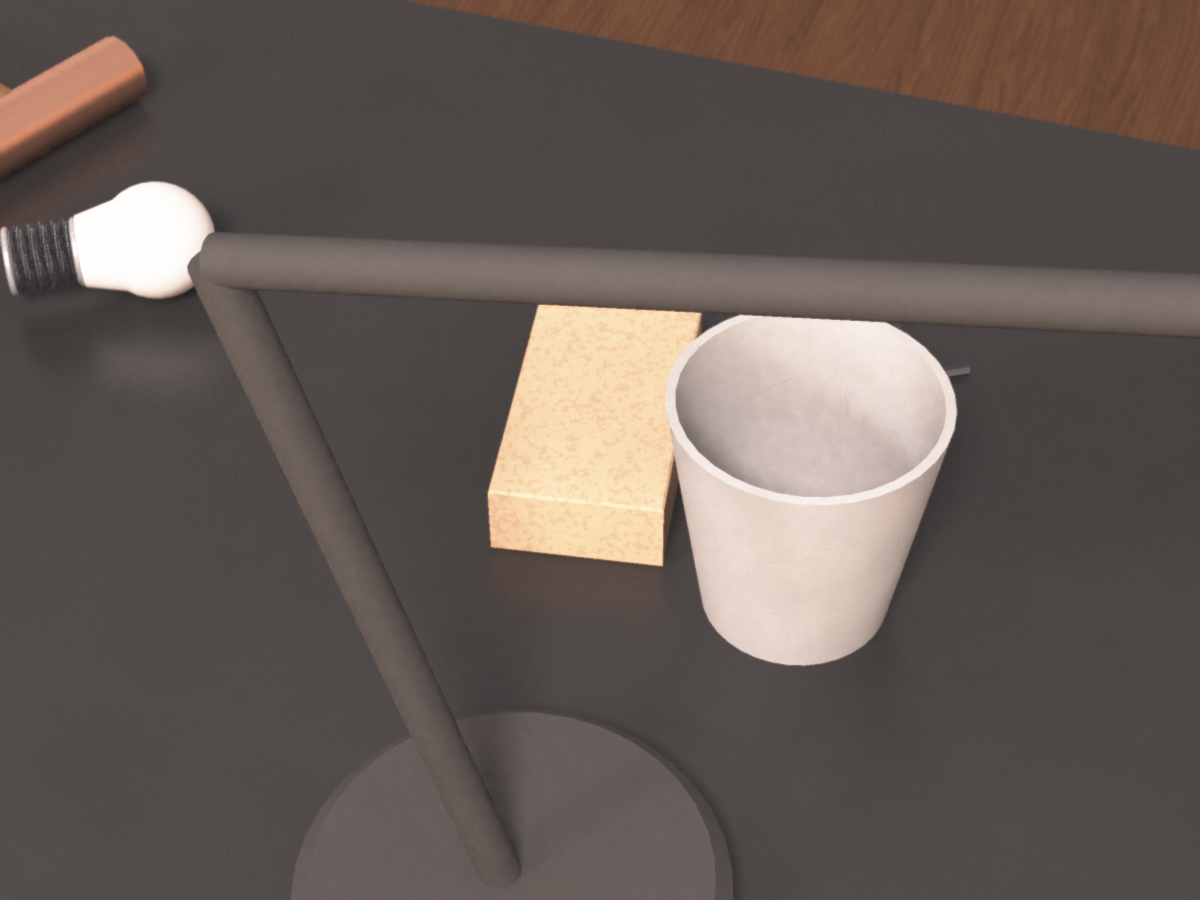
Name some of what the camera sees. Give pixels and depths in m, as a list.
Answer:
- box (591, 436): 0.715 m

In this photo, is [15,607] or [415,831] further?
[15,607]

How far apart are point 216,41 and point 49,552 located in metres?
0.293

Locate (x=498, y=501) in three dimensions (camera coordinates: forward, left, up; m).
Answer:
(0.700, 0.032, -0.016)

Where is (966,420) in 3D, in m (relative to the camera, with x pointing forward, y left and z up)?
(0.758, -0.126, 0.010)

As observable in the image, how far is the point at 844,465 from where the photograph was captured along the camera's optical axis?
2.292ft

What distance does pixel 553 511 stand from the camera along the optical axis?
0.700 meters

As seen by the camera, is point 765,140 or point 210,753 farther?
point 765,140

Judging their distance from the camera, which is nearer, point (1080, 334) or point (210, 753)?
point (210, 753)

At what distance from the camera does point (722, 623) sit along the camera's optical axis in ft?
2.238

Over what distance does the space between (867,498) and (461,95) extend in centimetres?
34.9

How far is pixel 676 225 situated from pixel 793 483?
0.533ft

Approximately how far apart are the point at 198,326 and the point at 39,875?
23.7 centimetres

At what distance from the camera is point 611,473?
2.307 ft

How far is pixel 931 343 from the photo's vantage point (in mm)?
786

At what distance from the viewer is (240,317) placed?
47.7 cm

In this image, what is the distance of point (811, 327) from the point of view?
0.673 meters

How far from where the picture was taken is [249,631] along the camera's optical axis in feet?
2.270
